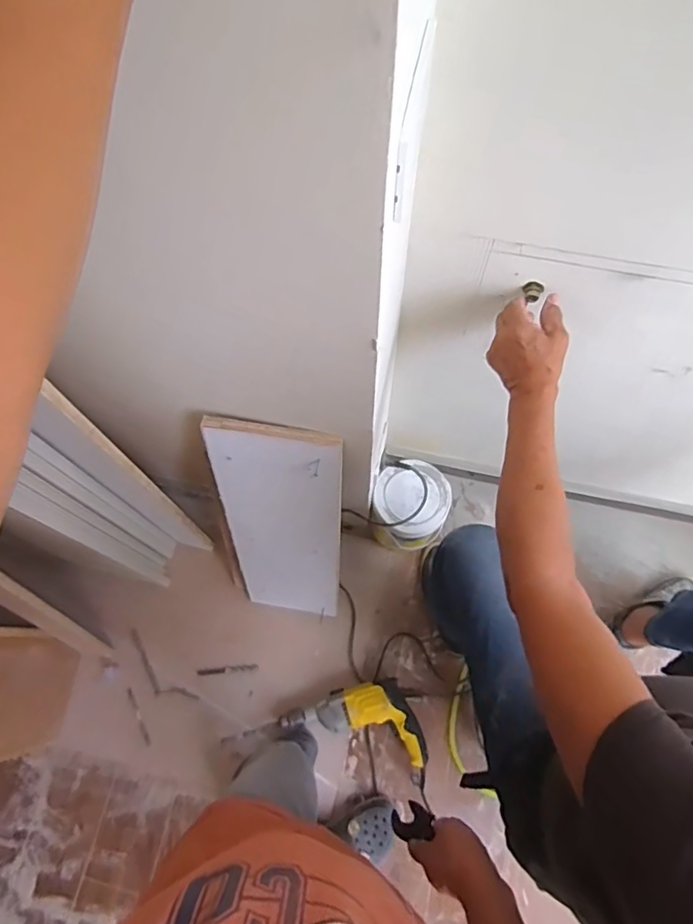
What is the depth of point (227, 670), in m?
1.267
